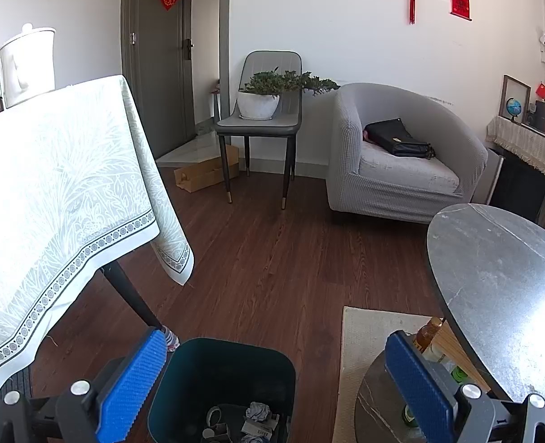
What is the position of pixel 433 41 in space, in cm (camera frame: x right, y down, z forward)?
(94.1, -111.6, 118.2)

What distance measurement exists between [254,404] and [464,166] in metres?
1.227

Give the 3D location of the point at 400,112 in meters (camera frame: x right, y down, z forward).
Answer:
(0.719, -0.639, 1.366)

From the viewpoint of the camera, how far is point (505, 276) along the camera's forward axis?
257 millimetres

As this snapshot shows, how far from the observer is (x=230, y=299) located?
90.7 cm

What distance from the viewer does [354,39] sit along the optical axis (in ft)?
4.321

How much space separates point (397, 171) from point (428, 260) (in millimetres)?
877

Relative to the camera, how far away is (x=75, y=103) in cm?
27.6

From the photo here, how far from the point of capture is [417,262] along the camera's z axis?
1.089 metres

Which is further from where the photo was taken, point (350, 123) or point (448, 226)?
point (350, 123)

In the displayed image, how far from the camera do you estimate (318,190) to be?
1657mm

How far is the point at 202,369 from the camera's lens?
48.9 cm

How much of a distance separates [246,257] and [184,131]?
197.0cm

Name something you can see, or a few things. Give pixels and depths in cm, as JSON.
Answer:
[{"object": "square teal trash bin", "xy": [185, 387], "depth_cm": 45.8}]

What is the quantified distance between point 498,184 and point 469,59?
79.6 cm

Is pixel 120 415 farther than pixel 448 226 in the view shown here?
No

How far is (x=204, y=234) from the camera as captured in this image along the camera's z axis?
123.8 centimetres

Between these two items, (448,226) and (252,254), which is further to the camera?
(252,254)
